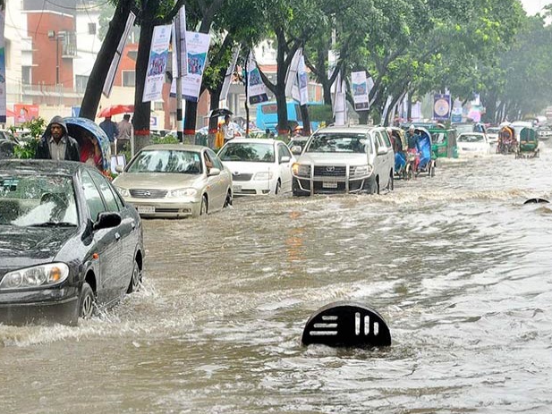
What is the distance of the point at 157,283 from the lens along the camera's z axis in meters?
13.0

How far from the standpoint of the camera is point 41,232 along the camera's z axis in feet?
30.6

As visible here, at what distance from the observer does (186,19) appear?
3154cm

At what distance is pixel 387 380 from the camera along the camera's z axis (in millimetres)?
7881

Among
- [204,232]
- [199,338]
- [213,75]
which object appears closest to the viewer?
[199,338]

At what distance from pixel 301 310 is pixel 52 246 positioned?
294 cm

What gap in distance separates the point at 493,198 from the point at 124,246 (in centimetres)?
1675

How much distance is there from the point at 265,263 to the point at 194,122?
1735 centimetres

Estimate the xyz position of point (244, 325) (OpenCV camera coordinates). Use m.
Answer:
(-0.27, 1.02, 10.19)

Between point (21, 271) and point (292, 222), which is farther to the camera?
point (292, 222)

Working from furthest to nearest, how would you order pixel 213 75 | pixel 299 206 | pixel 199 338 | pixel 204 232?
pixel 213 75
pixel 299 206
pixel 204 232
pixel 199 338

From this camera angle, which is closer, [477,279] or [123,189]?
[477,279]

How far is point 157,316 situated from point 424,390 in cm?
355

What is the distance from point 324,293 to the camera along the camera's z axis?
39.5 ft

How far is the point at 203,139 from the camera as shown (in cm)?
4598

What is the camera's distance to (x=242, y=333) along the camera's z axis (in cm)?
981

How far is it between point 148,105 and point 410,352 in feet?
60.9

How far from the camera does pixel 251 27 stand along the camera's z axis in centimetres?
3169

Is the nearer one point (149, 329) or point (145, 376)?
point (145, 376)

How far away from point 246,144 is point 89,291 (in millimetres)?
18142

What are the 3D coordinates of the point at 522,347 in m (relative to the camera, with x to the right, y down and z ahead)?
(1.90, 1.08, 9.14)

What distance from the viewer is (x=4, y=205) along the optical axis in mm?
9821

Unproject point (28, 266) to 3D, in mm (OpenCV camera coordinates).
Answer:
(-1797, 428, 8612)
